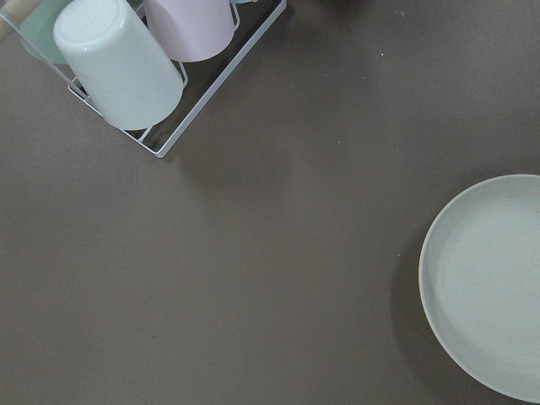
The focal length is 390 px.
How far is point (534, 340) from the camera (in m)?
0.354
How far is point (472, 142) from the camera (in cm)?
39.8
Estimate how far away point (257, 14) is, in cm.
43.4
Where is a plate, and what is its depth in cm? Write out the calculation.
Pixel: (478, 278)
Edges: (479, 183), (479, 380)
Apparent size = 380 − 183 = 197 px
Physical size ≈ 17.4 cm
Depth = focal length × physical size / apparent size = 390 × 17.4 / 197 = 34.4 cm
